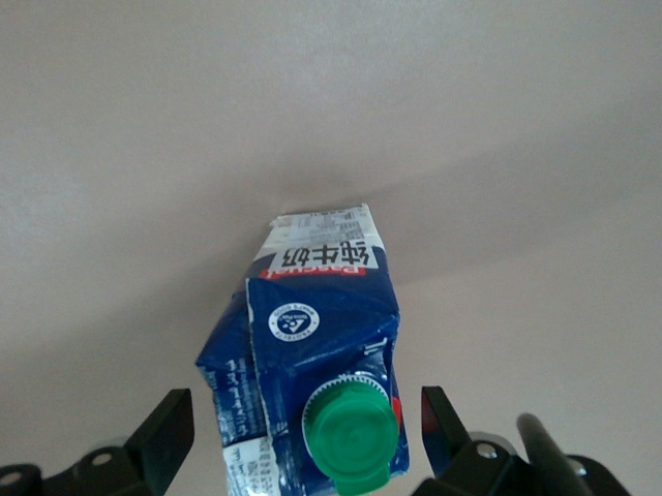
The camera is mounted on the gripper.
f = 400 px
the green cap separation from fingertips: 3.9cm
